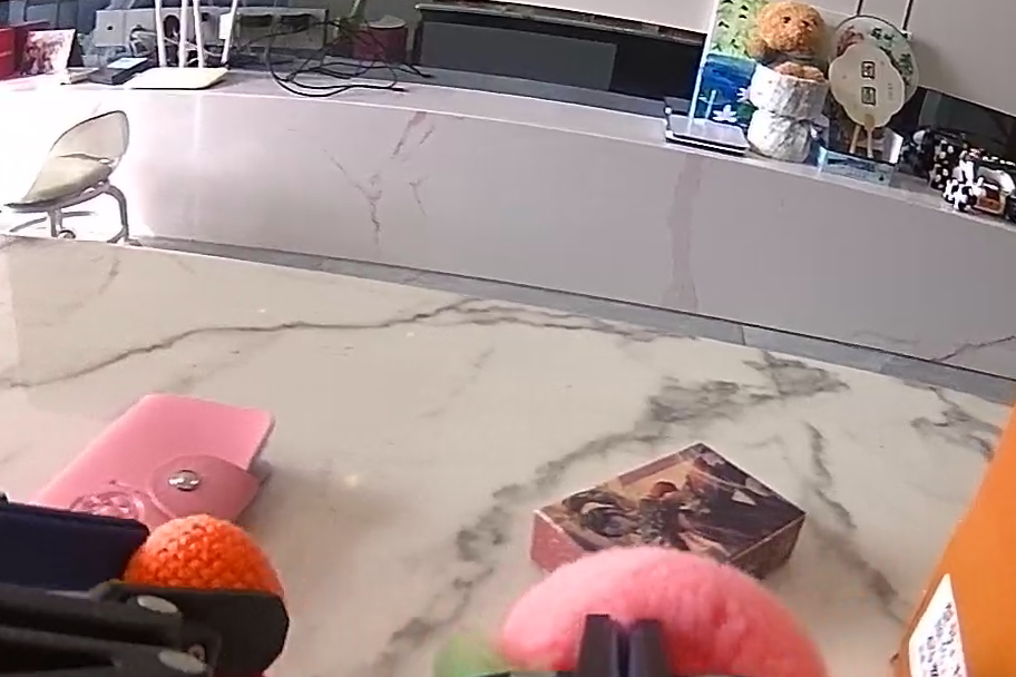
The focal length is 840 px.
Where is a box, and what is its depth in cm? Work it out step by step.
Position in the image: (694, 501)
Edge pixels: (553, 504), (802, 513)
Size in pixels = √((802 - 553)² + (513 - 504)²) = 249 px
Actual size ≈ 9.2 cm
Distance = focal length × actual size / size in pixels = 840 × 9.2 / 249 = 31.0 cm
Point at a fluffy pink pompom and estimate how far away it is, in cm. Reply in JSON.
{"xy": [719, 617], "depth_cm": 14.6}
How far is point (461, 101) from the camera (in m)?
1.420
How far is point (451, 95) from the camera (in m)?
1.471
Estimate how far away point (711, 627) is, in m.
0.144
